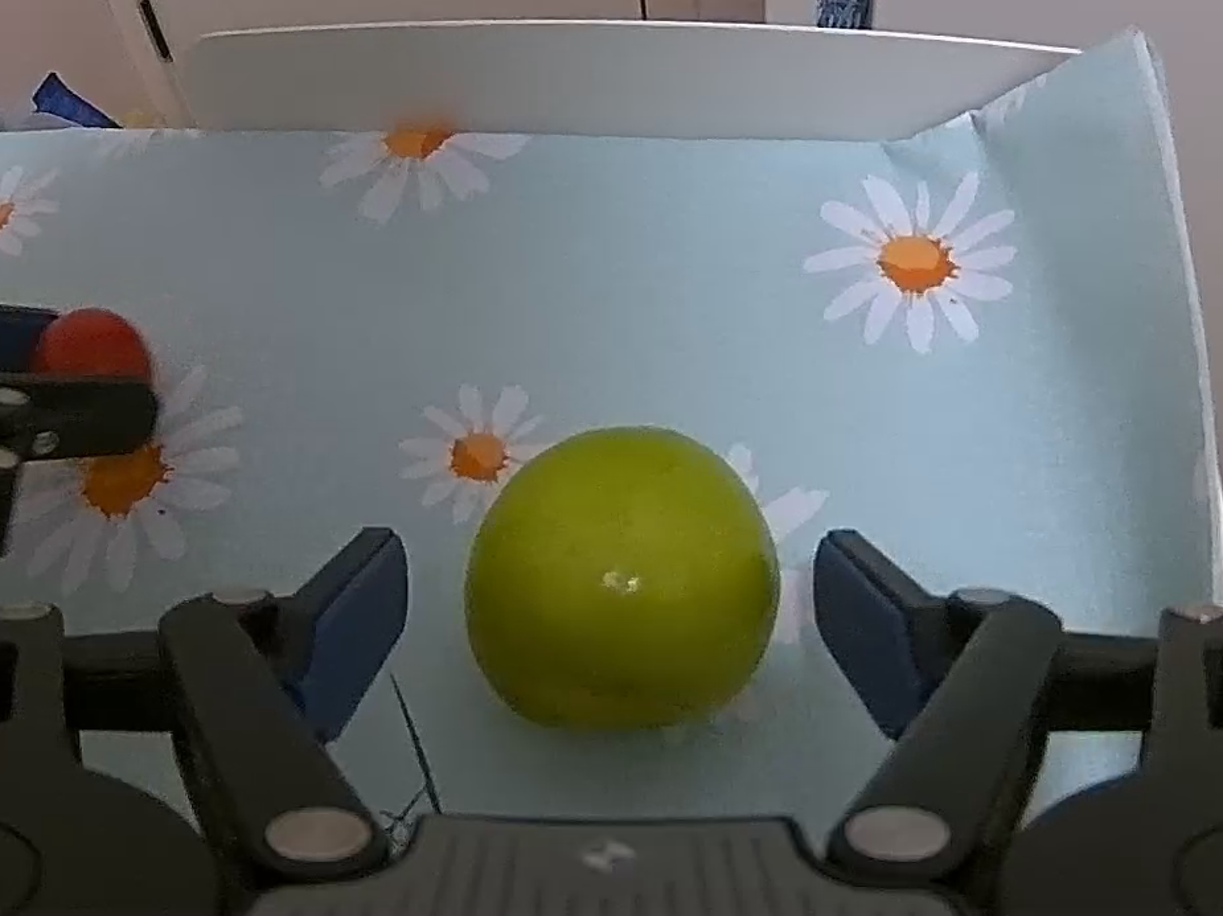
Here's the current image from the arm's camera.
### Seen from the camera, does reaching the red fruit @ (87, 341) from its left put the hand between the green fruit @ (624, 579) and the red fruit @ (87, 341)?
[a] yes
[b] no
[b]

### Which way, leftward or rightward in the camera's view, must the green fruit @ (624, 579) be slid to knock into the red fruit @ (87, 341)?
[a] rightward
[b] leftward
[b]

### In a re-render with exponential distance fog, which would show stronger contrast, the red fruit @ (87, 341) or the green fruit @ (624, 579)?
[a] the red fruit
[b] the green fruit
[b]

